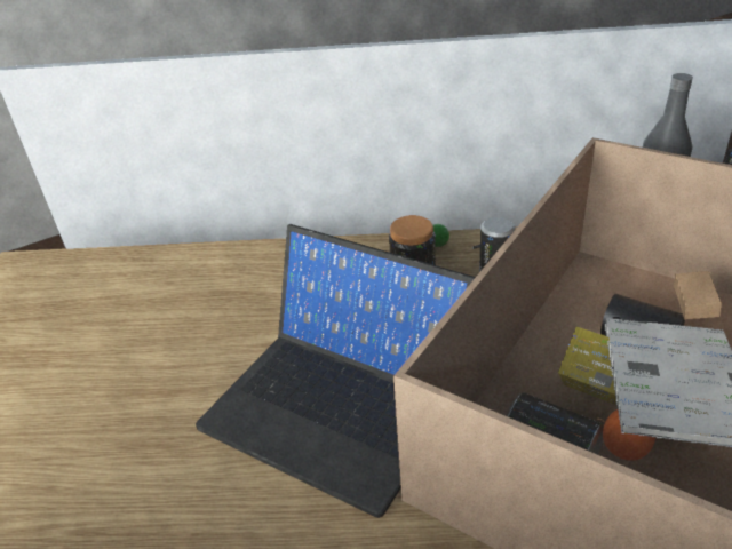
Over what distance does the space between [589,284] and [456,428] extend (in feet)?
1.78

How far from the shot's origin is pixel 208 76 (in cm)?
137.3

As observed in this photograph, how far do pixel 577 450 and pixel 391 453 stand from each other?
1.040 ft

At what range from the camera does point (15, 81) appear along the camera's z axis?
138.8 cm

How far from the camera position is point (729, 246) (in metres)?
1.06

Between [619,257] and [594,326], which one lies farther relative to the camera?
[619,257]

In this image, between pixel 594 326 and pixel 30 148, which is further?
pixel 30 148

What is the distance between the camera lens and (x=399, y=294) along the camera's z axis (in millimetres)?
954

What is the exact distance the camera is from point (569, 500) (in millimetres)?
666

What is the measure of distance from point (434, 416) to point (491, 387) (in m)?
0.29

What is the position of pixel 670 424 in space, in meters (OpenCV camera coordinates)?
(0.334, 0.165, 0.753)

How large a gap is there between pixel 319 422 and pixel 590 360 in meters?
0.37

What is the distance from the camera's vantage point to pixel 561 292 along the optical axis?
3.726ft

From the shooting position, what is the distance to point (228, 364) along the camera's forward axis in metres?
1.06

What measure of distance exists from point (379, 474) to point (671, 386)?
369 mm

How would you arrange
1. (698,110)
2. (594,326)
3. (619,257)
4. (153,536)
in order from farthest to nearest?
1. (698,110)
2. (619,257)
3. (594,326)
4. (153,536)

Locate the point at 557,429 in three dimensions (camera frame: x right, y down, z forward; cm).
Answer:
(23.0, 18.6, 82.7)

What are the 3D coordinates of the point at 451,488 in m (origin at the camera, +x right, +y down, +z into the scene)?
(0.096, 0.241, 0.773)

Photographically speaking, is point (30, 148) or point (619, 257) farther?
point (30, 148)

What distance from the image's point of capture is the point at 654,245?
44.48 inches

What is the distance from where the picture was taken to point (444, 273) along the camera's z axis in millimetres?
912

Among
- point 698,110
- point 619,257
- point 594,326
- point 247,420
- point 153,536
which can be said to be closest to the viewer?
point 153,536

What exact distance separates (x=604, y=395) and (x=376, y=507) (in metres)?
0.34
